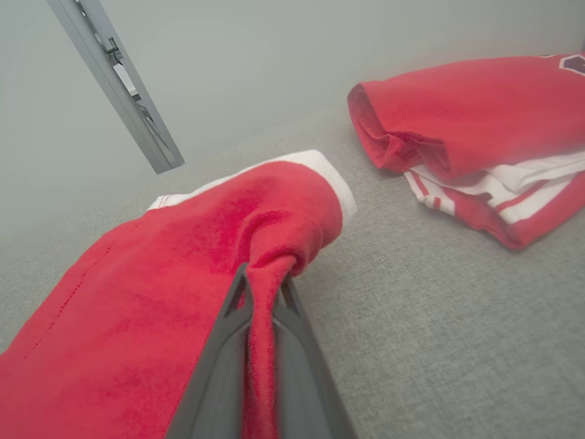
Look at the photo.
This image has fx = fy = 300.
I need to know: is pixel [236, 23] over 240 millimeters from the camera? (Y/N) Y.
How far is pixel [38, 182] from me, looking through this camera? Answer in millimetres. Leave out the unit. 602
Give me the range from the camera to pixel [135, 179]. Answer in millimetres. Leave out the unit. 656
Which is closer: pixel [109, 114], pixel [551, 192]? pixel [551, 192]
